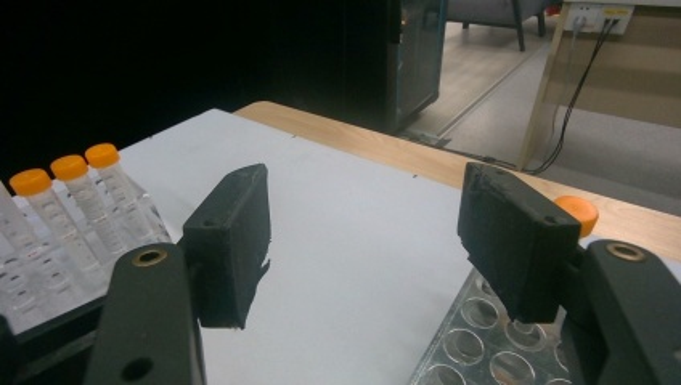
(1) What is the distance between the camera and the spot at pixel x=216, y=334?
Solution: 0.27 m.
(2) Which object lies further away from the lens, the spot at pixel x=283, y=31 or the spot at pixel x=590, y=36?
Solution: The spot at pixel x=283, y=31.
(3) Out of the spot at pixel x=381, y=61 and the spot at pixel x=577, y=50, which is closer in?
Solution: The spot at pixel x=577, y=50.
(4) What is the Euclidean distance between the spot at pixel x=283, y=31 and the spot at pixel x=275, y=92?
Solution: 0.26 m.
